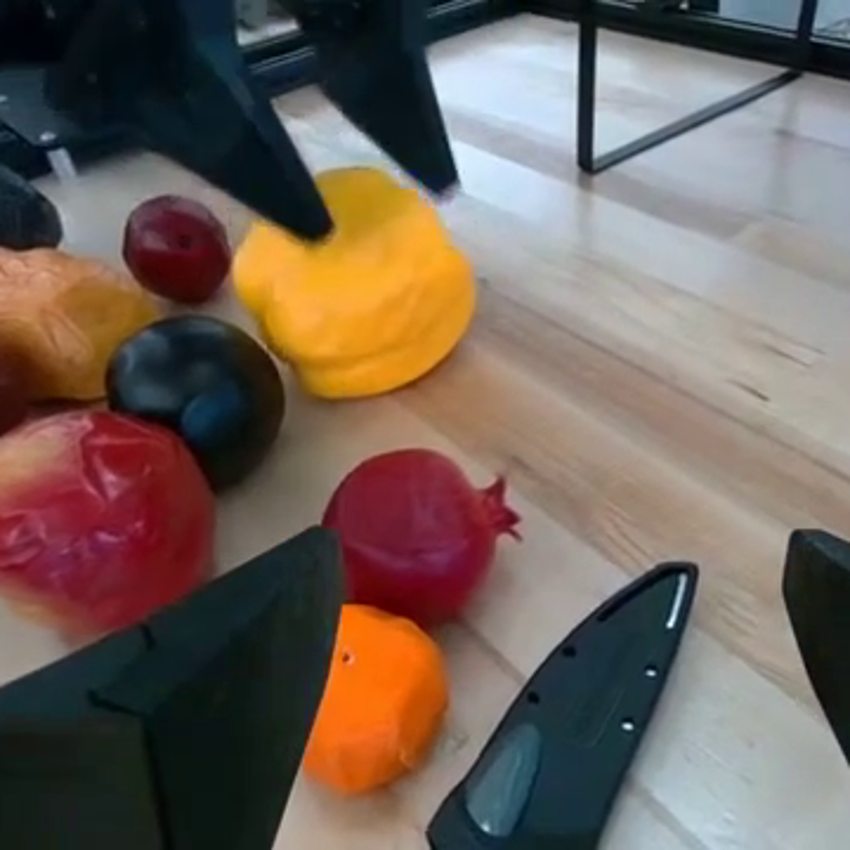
With respect to the gripper tips, the lateral displacement of the yellow fruit @ (x=357, y=284) is 5.6cm to the left.
Per the wrist feed, pointing the jaws at the yellow fruit @ (x=357, y=284) needs a move up.
The forward offset of the yellow fruit @ (x=357, y=284) from the gripper's fingertips along the approach axis is 15.9cm.
